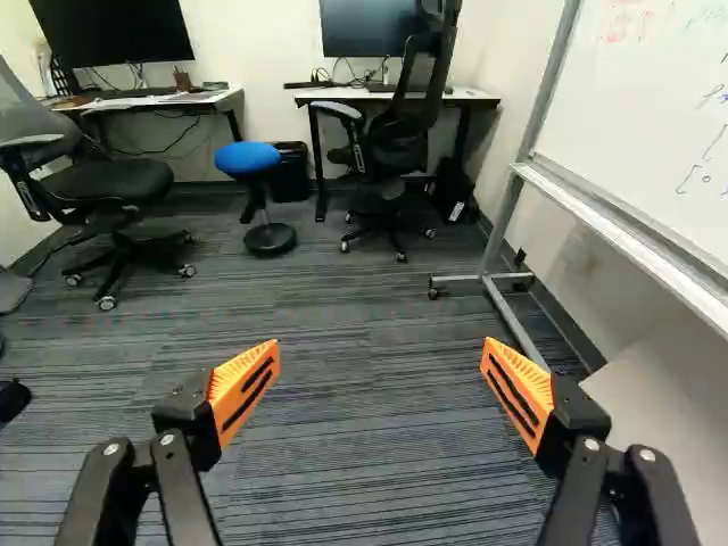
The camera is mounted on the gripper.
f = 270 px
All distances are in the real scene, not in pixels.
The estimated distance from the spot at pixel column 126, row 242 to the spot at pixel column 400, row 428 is 175 centimetres.
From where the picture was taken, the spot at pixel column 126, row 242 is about 150 centimetres away.
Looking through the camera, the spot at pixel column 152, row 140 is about 206 centimetres away.
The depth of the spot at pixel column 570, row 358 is 115 centimetres.
